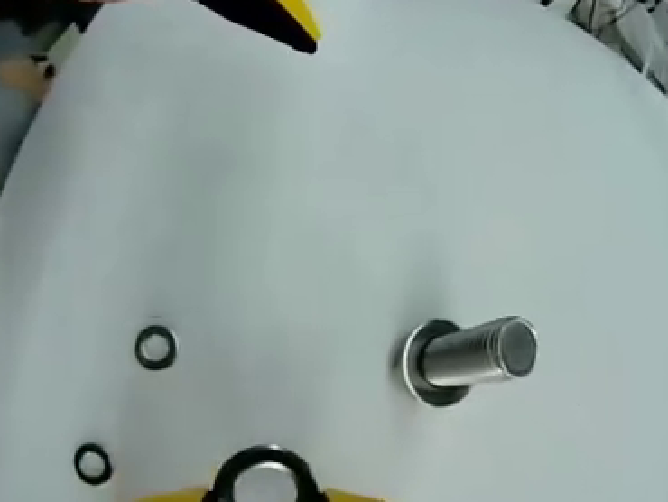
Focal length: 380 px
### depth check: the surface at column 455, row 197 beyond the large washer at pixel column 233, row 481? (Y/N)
Y.

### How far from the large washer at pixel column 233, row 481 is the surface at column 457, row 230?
~154 millimetres.

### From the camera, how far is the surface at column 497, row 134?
~226 millimetres.

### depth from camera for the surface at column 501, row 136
~226 millimetres.

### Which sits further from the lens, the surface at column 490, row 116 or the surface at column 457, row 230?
The surface at column 490, row 116.

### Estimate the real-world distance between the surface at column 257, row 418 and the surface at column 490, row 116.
~227 millimetres.

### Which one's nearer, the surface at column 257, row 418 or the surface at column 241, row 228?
The surface at column 257, row 418.

